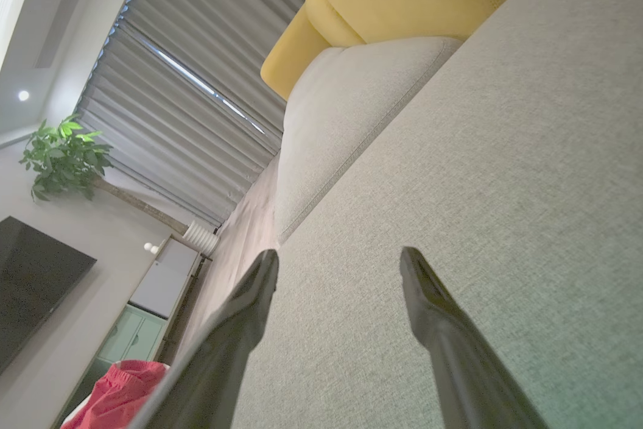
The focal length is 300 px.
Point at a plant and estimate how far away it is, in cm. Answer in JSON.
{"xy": [63, 158], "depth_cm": 265.2}
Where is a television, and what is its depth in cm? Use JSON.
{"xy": [1, 300], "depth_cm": 187.5}
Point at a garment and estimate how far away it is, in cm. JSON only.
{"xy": [117, 396], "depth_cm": 40.7}
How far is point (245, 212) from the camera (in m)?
3.166
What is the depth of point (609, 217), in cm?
13.5
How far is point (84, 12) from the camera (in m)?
2.779
